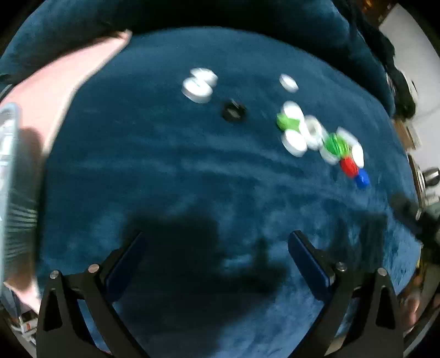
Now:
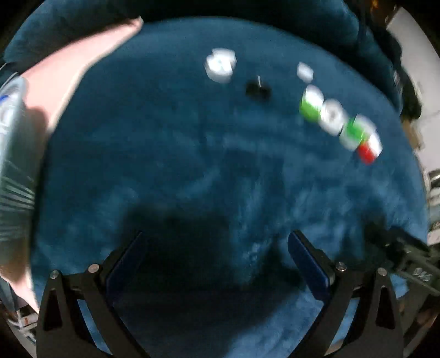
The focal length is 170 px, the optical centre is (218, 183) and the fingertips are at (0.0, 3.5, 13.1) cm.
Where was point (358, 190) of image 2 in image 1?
[335, 205]
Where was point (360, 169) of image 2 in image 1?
[340, 183]
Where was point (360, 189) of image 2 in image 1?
[338, 203]
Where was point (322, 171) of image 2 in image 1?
[296, 190]
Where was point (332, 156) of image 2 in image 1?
[308, 174]
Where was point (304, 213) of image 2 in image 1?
[274, 231]
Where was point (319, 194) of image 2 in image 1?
[293, 212]
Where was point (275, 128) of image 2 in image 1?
[249, 149]
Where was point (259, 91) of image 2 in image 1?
[236, 111]
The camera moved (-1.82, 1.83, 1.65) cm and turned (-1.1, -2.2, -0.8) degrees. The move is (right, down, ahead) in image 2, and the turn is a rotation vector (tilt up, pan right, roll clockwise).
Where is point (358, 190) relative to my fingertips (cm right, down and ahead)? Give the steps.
Match in image 1: (335, 205)
Lens distortion: too large to triangulate
Depth ≈ 16.7 cm
Right of the camera ≈ 18.2 cm
Down from the camera ≈ 1.0 cm
Offset = (right, down, depth) - fingertips = (18.2, 1.0, 16.7) - (0.0, 3.5, 13.1) = (18.2, -2.5, 3.6) cm
Between the fingers? no
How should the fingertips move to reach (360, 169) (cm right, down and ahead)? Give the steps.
Match in image 1: (340, 183)
Lens distortion: too large to triangulate
Depth ≈ 17.8 cm
Right of the camera ≈ 20.0 cm
Down from the camera ≈ -2.0 cm
Offset = (right, down, depth) - fingertips = (20.0, -2.0, 17.8) - (0.0, 3.5, 13.1) = (20.0, -5.5, 4.7) cm
Between the fingers? no
